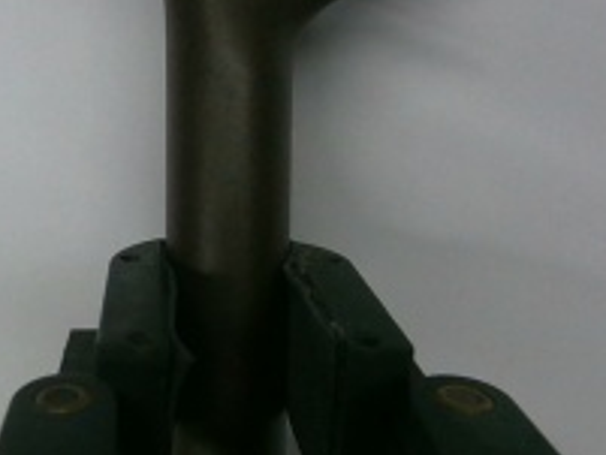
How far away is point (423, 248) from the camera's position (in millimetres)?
124

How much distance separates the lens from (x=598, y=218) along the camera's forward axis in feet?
0.412

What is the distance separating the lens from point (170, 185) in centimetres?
8.2

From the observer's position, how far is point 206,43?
7.9cm

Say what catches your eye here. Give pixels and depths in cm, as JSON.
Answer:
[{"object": "dark comb", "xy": [224, 122], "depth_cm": 8.0}]

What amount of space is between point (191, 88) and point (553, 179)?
7.2cm

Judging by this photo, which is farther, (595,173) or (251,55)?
(595,173)

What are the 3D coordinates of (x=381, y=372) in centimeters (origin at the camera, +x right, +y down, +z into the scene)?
(0.8, 1.5, 6.8)

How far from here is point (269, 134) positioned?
0.082 metres

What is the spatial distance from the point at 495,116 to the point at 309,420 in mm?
70

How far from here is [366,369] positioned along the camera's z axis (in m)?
0.067

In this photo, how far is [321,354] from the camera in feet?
0.233

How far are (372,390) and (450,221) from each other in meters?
0.061

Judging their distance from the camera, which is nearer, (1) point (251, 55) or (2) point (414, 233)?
(1) point (251, 55)

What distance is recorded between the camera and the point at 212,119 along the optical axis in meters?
0.080

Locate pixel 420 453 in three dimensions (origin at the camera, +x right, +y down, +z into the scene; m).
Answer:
(0.011, 0.021, 0.063)

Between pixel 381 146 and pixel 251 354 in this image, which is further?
pixel 381 146

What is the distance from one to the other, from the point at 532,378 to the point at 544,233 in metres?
0.026
